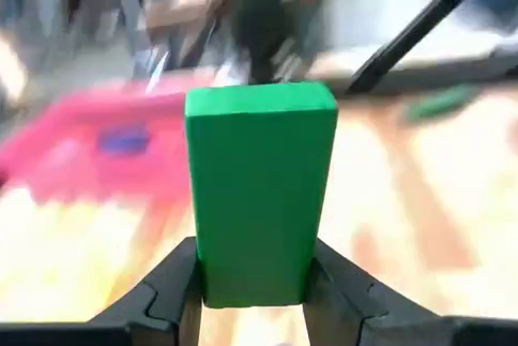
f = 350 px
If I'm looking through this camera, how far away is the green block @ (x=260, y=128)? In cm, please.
6.8 cm.

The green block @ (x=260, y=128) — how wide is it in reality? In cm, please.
2.9 cm.

